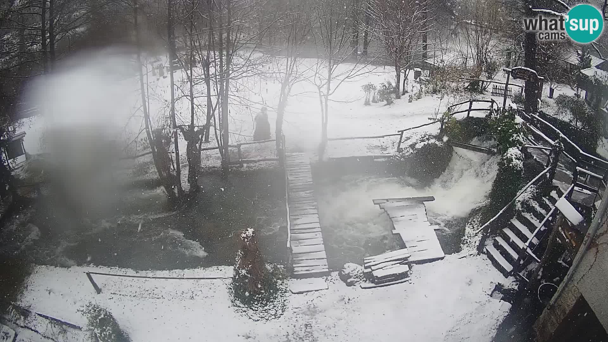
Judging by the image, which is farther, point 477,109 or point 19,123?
point 19,123

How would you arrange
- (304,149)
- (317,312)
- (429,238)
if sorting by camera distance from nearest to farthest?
1. (317,312)
2. (429,238)
3. (304,149)

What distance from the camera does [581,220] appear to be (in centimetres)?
705

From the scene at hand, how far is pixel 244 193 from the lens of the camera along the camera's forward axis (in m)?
14.4

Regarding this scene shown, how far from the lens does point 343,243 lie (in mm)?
11977

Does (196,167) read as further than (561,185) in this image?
Yes

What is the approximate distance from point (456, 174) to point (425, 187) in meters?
1.17

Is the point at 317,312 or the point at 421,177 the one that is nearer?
the point at 317,312

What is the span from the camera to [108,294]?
10.2 m

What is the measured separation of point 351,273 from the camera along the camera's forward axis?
10133 millimetres

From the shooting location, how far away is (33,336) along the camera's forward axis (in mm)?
9516

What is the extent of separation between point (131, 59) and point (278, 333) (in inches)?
576

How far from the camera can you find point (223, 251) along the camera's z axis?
38.9 ft

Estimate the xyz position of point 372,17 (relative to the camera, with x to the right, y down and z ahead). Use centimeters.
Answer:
(399, -894, 2256)

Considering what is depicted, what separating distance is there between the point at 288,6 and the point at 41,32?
379 inches

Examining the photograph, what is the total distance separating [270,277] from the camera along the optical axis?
9.72m

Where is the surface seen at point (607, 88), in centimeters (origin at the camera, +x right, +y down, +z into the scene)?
(1243, -338, 1585)

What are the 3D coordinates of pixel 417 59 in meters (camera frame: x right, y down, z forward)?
(7.94, -7.79, 27.11)

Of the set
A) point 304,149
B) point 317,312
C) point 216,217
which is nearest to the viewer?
point 317,312

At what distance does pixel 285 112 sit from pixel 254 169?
5.71 m

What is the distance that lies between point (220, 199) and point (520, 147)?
9873 mm

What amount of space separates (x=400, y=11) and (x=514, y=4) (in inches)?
283

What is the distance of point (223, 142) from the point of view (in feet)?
50.0
